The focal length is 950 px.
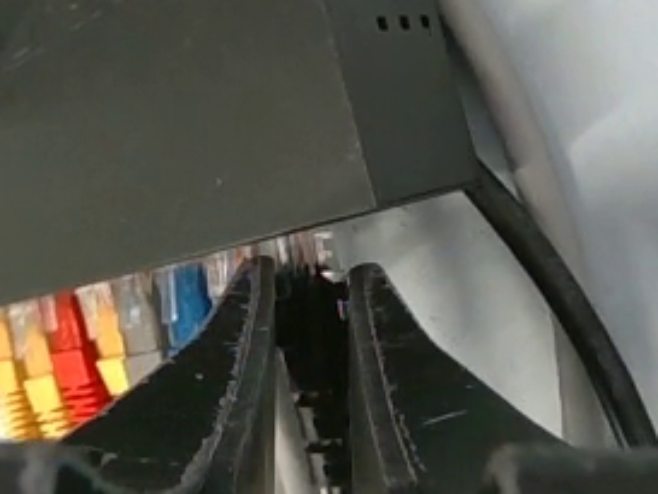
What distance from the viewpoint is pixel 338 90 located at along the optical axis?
0.415 ft

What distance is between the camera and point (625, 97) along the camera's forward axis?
0.14 metres

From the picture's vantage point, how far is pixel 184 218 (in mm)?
153

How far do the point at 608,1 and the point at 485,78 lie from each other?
0.071 ft

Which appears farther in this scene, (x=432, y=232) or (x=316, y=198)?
(x=432, y=232)

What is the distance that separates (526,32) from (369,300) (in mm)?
51

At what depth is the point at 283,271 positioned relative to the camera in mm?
148

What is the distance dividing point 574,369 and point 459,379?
57mm

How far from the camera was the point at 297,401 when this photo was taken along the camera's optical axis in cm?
14.7

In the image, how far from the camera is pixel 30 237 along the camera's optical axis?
0.18 m

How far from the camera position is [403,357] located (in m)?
0.10

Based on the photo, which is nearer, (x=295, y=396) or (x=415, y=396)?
(x=415, y=396)

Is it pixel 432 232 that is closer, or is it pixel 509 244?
pixel 509 244

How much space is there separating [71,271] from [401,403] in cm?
10.3

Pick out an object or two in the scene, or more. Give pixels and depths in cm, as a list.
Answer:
- end plug (312, 314): 14.6 cm

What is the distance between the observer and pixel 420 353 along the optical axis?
0.10 metres

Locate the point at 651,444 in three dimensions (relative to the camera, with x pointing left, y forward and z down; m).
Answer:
(-0.046, 0.137, 0.028)

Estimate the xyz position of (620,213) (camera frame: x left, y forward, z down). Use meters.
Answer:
(-0.044, 0.141, -0.005)
